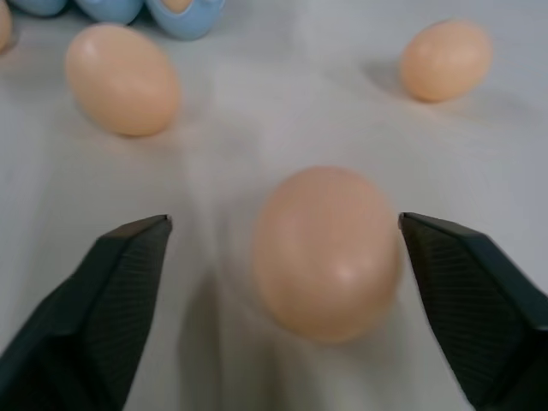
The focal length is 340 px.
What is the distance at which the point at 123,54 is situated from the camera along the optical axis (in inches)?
4.93

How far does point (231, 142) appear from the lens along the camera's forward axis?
15.0 centimetres

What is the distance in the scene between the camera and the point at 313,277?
0.082m

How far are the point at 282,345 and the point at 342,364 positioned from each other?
18mm

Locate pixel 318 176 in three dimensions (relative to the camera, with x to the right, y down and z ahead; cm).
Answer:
(1.3, -0.7, 9.1)

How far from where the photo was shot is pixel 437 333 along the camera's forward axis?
0.079 m

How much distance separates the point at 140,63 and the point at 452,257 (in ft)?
0.405

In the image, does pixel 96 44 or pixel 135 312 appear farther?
pixel 96 44

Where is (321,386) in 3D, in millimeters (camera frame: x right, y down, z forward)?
(15, 51, 94)

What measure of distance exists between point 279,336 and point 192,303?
2.8cm

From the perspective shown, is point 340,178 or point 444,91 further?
point 444,91

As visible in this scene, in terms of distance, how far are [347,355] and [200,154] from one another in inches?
3.75

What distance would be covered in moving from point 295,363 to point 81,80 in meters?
0.123

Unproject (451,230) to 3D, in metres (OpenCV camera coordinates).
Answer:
(0.041, 0.006, 0.077)

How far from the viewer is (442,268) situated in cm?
7.8

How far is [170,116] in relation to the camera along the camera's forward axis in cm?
14.3

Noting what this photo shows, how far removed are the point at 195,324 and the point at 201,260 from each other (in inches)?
0.82

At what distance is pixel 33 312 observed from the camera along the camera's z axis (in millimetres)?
60

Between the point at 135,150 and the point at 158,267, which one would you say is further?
the point at 135,150

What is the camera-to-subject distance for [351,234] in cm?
8.5

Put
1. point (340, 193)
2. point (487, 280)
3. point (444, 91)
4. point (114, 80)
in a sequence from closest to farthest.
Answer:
1. point (487, 280)
2. point (340, 193)
3. point (114, 80)
4. point (444, 91)

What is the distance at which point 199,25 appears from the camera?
18.8 centimetres

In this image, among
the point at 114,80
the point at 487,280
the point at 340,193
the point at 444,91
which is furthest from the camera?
the point at 444,91
